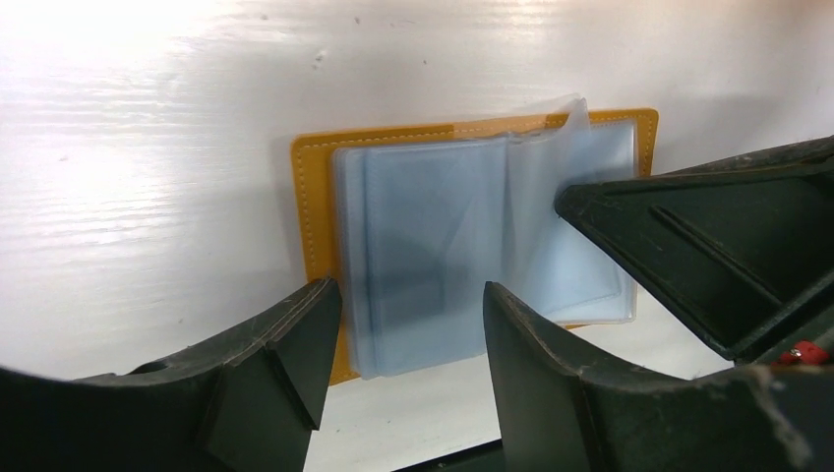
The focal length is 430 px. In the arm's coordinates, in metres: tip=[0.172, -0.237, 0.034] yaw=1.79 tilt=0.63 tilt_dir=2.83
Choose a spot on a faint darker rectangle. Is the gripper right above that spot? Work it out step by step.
Faint darker rectangle: pixel (408, 289)
Going straight down, the gripper lands at: (398, 273)
Offset right in the picture ≈ 0.004 m
Offset up in the picture ≈ -0.007 m
Picture right, in the arm's axes = (cos(yaw), sin(yaw)) = (cos(1.79), sin(1.79)) = (-0.217, 0.976)
Picture up, in the arm's axes = (-sin(yaw), cos(yaw)) = (-0.976, -0.217)
Move = offset right × picture right + offset up × picture up = 0.004 × (-0.217, 0.976) + (-0.007) × (-0.976, -0.217) = (0.006, 0.005) m
Goal = tip + move = (0.172, -0.237) + (0.006, 0.005) = (0.178, -0.232) m
Distance to move = √(0.006² + 0.005²) = 0.008 m
Lined up (within 0.02 m)? 0.008 < 0.02, so yes
